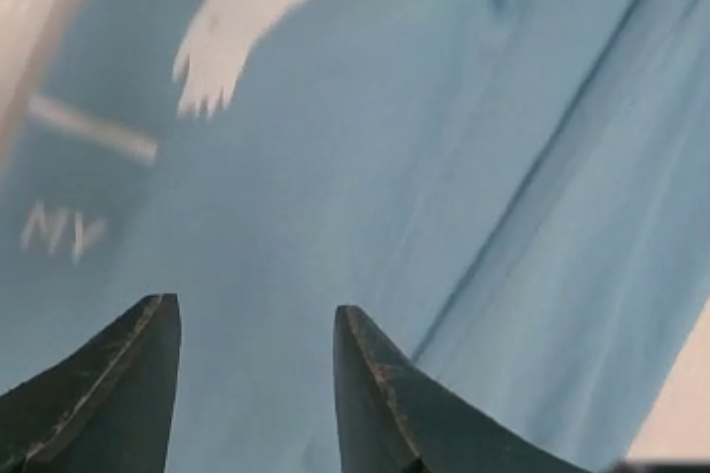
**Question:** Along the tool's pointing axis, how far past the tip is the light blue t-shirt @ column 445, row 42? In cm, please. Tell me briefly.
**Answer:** 12.2 cm or so.

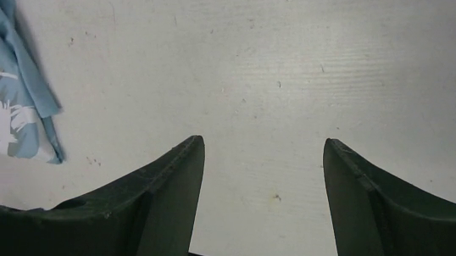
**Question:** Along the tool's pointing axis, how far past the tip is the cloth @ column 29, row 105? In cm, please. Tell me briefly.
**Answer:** 17.3 cm or so.

